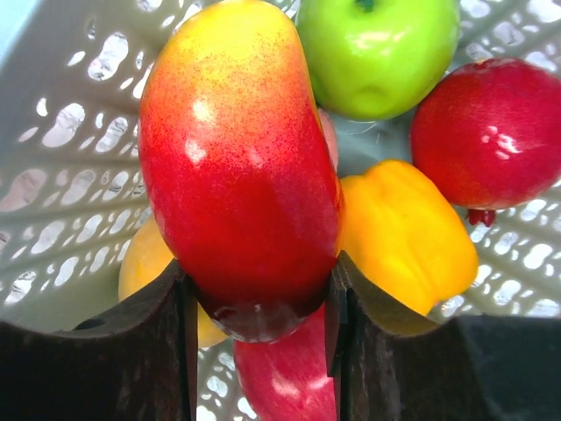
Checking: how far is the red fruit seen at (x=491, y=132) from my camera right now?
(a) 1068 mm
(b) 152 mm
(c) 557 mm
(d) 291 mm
(b) 152 mm
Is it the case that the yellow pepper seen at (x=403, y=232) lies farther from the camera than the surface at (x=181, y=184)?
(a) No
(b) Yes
(b) Yes
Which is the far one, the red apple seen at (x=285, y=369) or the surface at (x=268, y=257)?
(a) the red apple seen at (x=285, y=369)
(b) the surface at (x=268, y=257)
(a) the red apple seen at (x=285, y=369)
